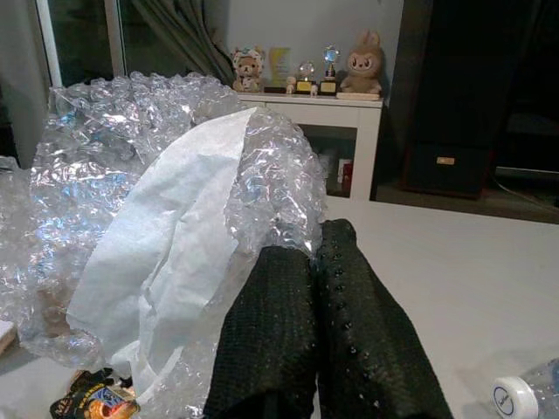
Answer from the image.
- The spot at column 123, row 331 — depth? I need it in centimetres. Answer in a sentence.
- The camera sees the spot at column 123, row 331 at a depth of 11.5 centimetres.
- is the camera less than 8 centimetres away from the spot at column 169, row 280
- no
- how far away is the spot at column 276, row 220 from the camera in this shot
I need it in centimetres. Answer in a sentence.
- The z-distance from the camera to the spot at column 276, row 220 is 9.3 centimetres.
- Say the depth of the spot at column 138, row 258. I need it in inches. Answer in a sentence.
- The spot at column 138, row 258 appears at a camera distance of 4.3 inches.
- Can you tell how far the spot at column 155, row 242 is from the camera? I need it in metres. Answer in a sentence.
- Along the camera's viewing axis, the spot at column 155, row 242 is 0.109 metres out.
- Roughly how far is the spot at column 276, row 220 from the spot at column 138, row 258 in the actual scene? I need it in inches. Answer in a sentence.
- From the spot at column 276, row 220 to the spot at column 138, row 258 it is 1.9 inches.
